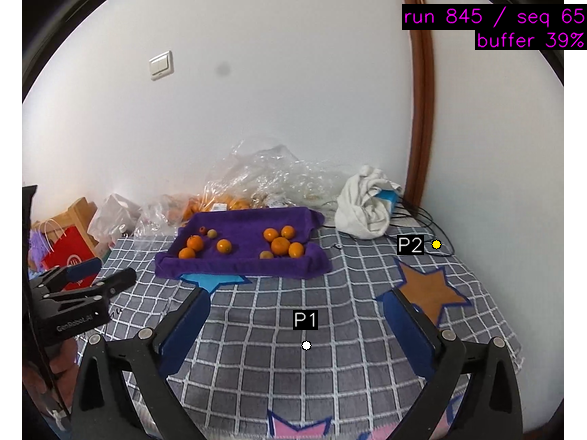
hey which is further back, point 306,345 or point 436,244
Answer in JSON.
{"result": "point 436,244"}
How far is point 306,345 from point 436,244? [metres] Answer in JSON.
{"result_m": 0.410}
